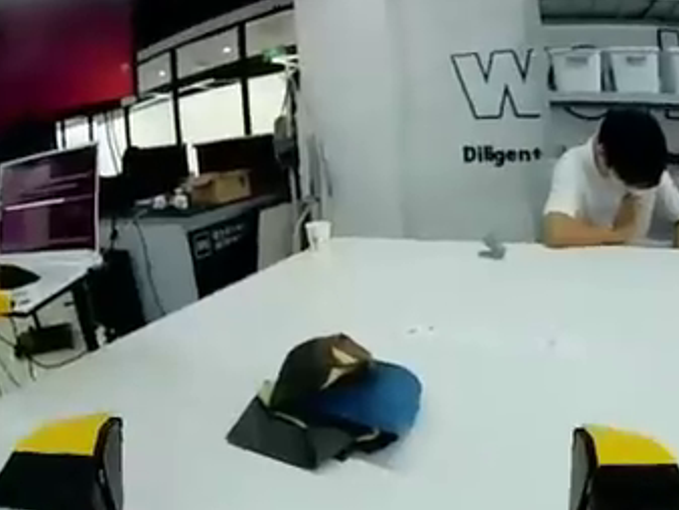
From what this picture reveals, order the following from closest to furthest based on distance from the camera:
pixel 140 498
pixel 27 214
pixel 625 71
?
pixel 140 498
pixel 27 214
pixel 625 71

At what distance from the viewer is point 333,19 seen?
2669mm

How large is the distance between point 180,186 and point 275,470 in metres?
2.44

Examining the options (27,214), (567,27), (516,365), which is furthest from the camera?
(567,27)

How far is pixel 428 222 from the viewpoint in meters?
2.99

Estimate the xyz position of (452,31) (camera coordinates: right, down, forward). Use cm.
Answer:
(77.8, -152.0, 255.8)

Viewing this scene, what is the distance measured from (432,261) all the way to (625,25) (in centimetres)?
236.4

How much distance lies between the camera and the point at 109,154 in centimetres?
472.5

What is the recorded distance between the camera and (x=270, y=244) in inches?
114.88

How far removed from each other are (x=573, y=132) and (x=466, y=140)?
2.418 ft

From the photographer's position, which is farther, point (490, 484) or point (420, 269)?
point (420, 269)

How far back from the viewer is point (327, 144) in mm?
2923

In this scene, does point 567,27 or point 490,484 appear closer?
point 490,484

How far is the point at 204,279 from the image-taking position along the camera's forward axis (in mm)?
2471

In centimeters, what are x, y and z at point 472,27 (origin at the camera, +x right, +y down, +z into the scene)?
(90.6, -152.9, 249.0)

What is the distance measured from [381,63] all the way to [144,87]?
11.077 ft

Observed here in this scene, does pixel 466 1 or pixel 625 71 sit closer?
pixel 625 71

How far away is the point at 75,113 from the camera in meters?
0.68

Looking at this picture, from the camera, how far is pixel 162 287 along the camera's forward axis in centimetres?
249.2

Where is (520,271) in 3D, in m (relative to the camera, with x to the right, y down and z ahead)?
(0.415, 0.040, 0.916)

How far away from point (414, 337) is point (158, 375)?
403 mm

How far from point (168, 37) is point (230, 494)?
16.456 feet

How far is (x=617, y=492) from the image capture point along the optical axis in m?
0.07
